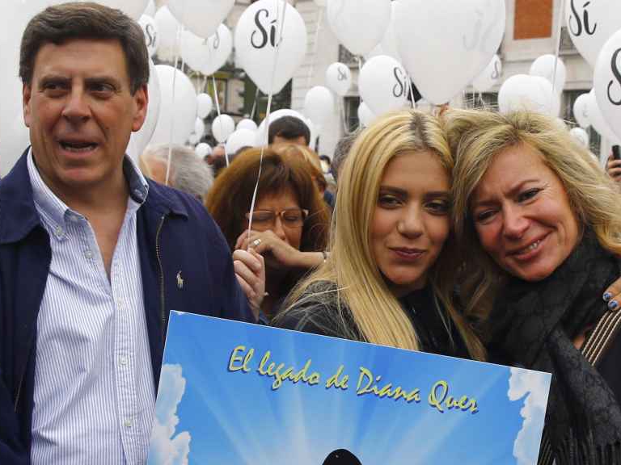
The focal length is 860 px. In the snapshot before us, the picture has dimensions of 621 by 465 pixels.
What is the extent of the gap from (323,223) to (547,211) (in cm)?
149

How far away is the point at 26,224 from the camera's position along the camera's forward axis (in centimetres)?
170

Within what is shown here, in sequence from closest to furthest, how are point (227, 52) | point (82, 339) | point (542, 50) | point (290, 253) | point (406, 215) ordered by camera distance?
1. point (82, 339)
2. point (406, 215)
3. point (290, 253)
4. point (227, 52)
5. point (542, 50)

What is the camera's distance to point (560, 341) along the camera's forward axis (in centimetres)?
186

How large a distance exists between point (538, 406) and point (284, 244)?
5.35ft

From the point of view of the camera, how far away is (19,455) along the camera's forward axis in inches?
62.9

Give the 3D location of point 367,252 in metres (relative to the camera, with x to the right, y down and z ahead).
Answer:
(0.14, 0.05, 2.03)

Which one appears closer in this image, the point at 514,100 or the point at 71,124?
the point at 71,124

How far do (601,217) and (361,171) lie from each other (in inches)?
22.6

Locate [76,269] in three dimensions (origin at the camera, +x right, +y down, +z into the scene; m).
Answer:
(-0.48, 0.07, 1.76)

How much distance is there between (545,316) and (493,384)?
1.20 feet

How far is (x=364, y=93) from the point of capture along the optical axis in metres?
8.33

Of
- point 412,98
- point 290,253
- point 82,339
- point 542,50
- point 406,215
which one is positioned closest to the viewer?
point 82,339

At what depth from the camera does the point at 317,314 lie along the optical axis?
1.97 metres

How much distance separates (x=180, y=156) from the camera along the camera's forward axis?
468 cm

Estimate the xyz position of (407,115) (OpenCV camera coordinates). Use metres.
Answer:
(0.24, -0.29, 2.08)

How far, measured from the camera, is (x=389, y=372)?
1648 mm

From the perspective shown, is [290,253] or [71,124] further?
[290,253]

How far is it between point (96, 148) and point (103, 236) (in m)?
0.19

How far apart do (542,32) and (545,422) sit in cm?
2221

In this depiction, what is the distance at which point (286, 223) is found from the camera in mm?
3292

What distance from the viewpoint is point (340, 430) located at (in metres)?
1.65
